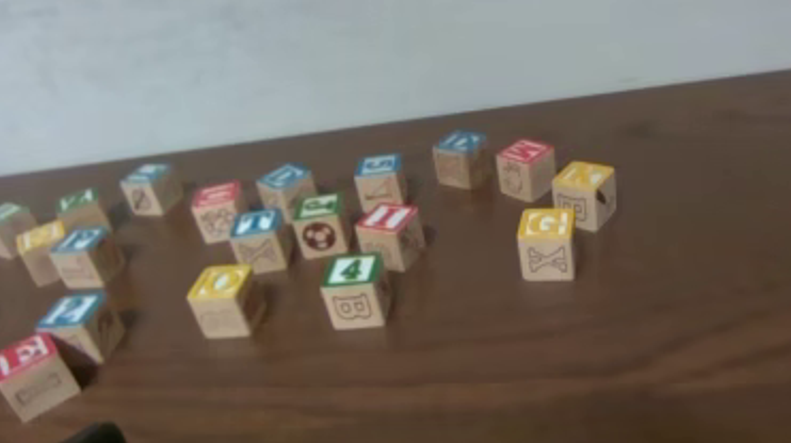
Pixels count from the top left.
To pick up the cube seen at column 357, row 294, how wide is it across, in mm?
36

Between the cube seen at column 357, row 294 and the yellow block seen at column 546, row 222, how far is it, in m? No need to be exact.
0.11

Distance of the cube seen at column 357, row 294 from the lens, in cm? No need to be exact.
38

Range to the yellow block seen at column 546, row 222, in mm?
395

